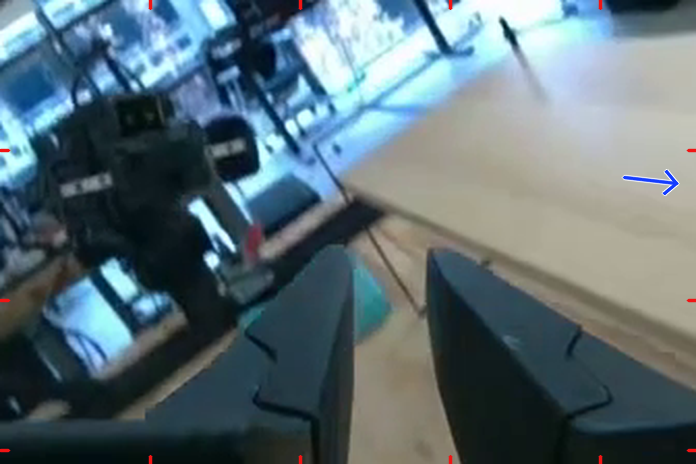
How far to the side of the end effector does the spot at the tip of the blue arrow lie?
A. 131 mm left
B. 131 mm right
B.

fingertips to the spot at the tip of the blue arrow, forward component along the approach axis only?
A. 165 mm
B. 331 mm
A.

